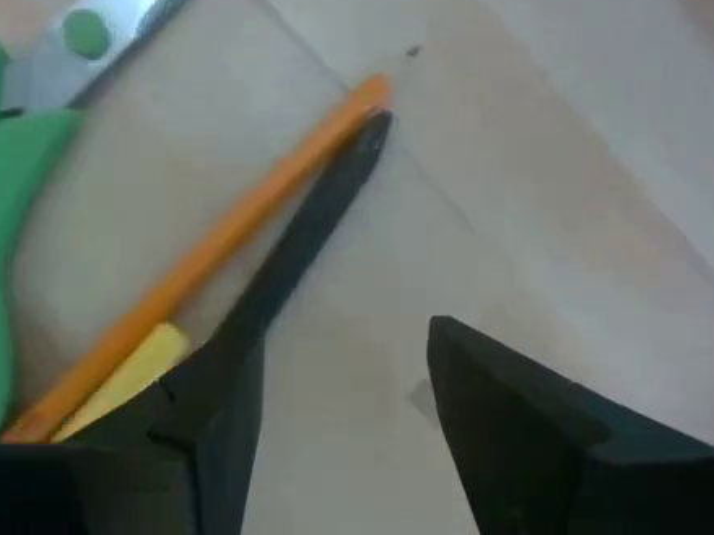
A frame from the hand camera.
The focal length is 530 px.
Q: Figure out the distance from the fingertips to the orange pencil at (x=33, y=428). (in millimeters) Roughly is fine. Just the number.
A: 74
